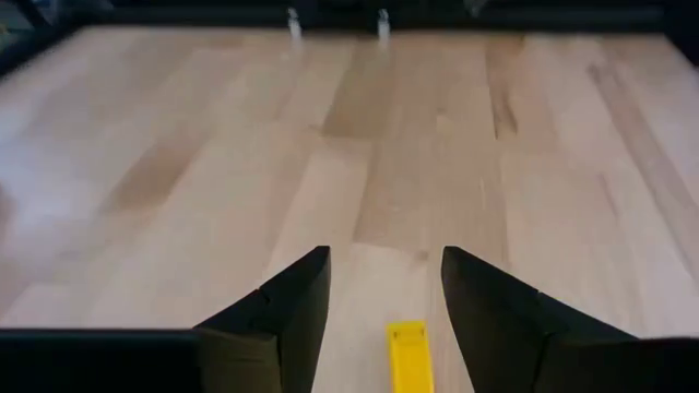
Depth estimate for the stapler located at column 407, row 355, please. about 15.6 centimeters
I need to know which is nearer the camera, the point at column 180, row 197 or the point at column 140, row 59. the point at column 180, row 197
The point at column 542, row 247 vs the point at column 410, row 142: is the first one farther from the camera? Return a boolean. false
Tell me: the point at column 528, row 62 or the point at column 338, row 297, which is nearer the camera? the point at column 338, row 297
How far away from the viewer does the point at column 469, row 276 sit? about 8.5 centimeters
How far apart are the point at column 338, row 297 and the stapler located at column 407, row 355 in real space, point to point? about 5.3 centimeters
